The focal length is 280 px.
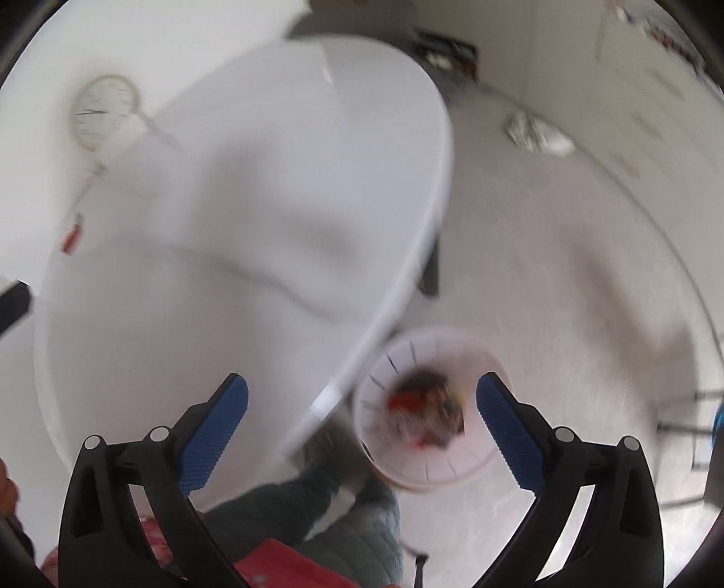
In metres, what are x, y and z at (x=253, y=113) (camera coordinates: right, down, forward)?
(-0.192, -0.325, 0.388)

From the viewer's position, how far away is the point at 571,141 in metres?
1.085

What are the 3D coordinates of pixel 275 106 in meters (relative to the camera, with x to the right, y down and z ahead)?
(-0.149, -0.330, 0.382)

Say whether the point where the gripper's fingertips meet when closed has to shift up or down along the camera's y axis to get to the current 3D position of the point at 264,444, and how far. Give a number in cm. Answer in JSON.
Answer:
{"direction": "down", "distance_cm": 8.6}

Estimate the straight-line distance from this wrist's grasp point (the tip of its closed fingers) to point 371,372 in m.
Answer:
0.317

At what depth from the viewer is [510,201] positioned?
105.6 centimetres

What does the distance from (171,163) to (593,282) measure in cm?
141.6

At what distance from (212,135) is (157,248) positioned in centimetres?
24.2

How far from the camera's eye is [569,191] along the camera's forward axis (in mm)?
1021

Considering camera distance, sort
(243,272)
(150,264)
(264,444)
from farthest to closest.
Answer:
1. (150,264)
2. (243,272)
3. (264,444)

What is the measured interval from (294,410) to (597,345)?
3.698 ft

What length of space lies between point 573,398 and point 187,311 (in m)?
1.123

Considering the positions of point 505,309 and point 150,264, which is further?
point 505,309

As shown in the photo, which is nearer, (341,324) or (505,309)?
(341,324)

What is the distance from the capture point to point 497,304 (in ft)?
3.023

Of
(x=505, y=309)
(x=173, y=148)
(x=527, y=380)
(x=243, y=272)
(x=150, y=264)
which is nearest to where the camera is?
(x=243, y=272)

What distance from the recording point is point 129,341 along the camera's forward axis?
0.268 metres

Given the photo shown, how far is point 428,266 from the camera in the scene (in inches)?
29.45

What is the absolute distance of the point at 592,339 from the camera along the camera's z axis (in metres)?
0.795

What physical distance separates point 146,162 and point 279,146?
41.1cm

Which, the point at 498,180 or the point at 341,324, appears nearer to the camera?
the point at 341,324

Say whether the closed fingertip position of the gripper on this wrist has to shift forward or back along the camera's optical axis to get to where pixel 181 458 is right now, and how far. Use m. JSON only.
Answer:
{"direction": "back", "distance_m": 0.072}

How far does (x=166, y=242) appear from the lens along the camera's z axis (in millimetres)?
310

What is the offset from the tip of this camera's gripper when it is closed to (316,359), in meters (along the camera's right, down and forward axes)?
(-0.037, 0.013, 0.090)

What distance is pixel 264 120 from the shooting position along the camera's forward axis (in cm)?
36.9

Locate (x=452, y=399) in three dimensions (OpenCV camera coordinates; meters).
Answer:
(0.201, 0.224, 0.569)

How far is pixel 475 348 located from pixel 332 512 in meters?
0.782
